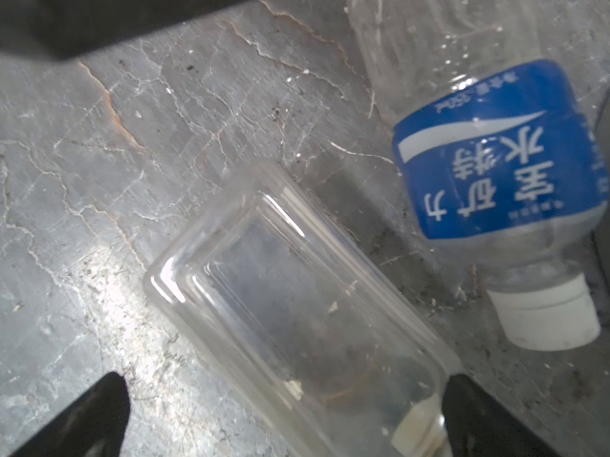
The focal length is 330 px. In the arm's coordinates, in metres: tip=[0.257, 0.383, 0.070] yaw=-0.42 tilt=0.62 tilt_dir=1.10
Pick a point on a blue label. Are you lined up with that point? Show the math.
Blue label: pixel (499, 134)
Where the gripper would land if lowered vertically: (278, 335)
Offset right in the picture ~ 0.069 m
Offset up in the picture ~ 0.071 m
Picture right, in the arm's axes = (cos(yaw), sin(yaw)) = (cos(-0.42), sin(-0.42)) = (0.913, -0.408)
Picture up, in the arm's axes = (-sin(yaw), cos(yaw)) = (0.408, 0.913)
Move = offset right * picture right + offset up * picture up = 0.069 * (0.913, -0.408) + 0.071 * (0.408, 0.913) = (0.092, 0.037) m
Target = tip + move = (0.257, 0.383) + (0.092, 0.037) = (0.349, 0.420) m
Distance to move = sqrt(0.092**2 + 0.037**2) = 0.099 m
Lined up (within 0.02 m)? 0.099 >= 0.02, so no
